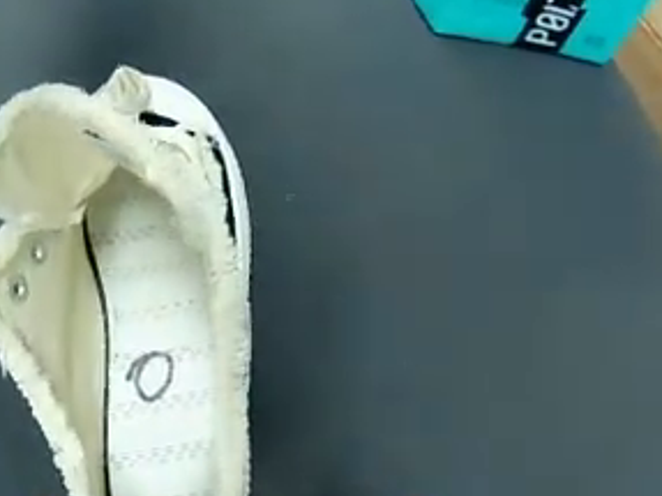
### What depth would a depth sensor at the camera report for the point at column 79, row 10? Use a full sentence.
The point at column 79, row 10 lies at roughly 35 centimetres from the camera.

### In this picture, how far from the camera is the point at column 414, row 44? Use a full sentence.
The camera sees the point at column 414, row 44 at a depth of 38 centimetres.

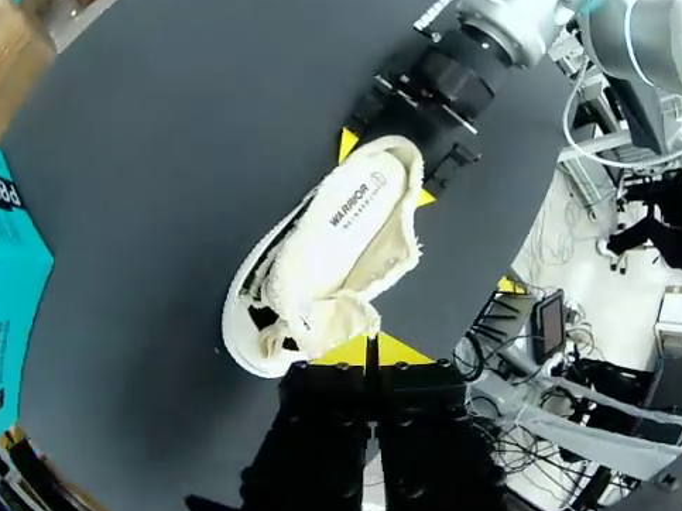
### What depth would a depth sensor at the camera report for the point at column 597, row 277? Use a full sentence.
The point at column 597, row 277 lies at roughly 150 centimetres from the camera.

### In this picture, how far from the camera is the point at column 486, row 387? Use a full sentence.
The camera sees the point at column 486, row 387 at a depth of 101 centimetres.

